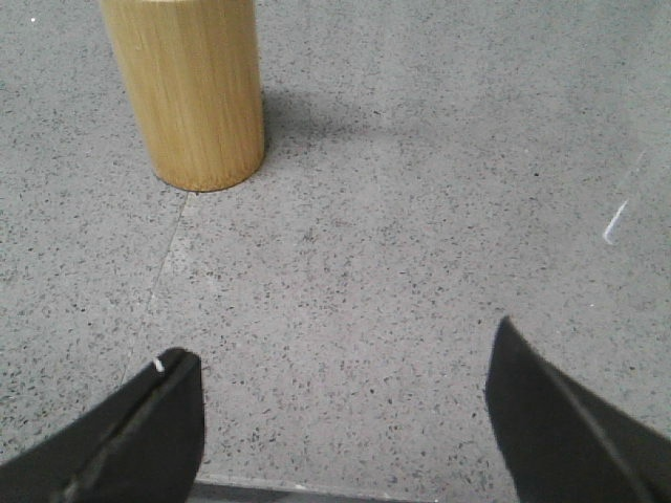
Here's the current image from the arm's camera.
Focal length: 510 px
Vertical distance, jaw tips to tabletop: 5.6 in
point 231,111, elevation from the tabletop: 2.3 in
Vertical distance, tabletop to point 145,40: 4.3 in
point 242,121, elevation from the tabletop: 1.9 in
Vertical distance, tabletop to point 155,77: 3.5 in
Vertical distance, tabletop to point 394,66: 0.0 in
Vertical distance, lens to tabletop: 10.0 in
